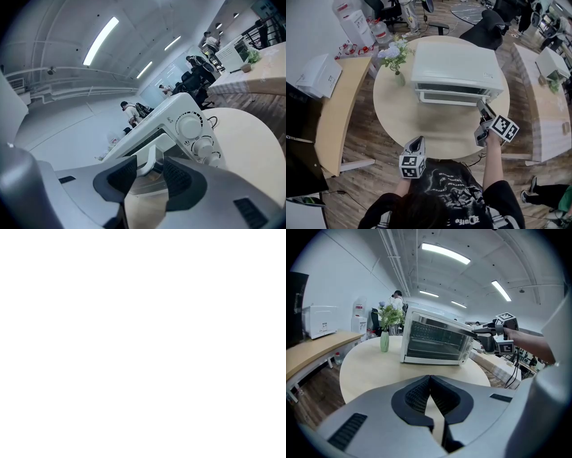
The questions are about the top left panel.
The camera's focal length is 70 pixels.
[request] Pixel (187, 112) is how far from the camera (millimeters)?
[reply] 113
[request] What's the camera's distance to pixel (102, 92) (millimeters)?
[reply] 2861
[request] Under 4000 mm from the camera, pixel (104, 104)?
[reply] yes
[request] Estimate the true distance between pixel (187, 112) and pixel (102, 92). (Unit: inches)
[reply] 132.7
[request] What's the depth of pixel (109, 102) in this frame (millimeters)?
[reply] 3338
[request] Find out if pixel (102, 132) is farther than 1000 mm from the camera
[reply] yes
